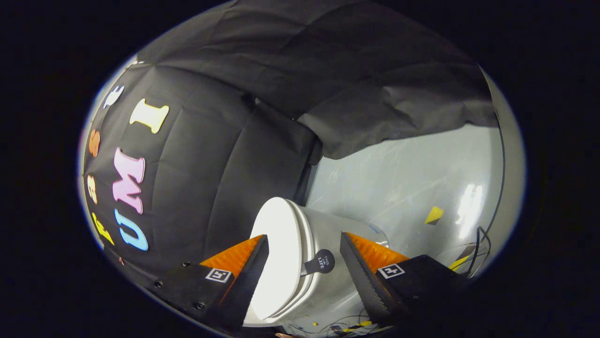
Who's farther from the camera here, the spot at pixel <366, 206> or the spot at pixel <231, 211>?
spot at pixel <231, 211>
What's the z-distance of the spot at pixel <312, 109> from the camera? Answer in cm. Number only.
65.8
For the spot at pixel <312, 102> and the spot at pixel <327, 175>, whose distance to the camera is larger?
spot at pixel <327, 175>
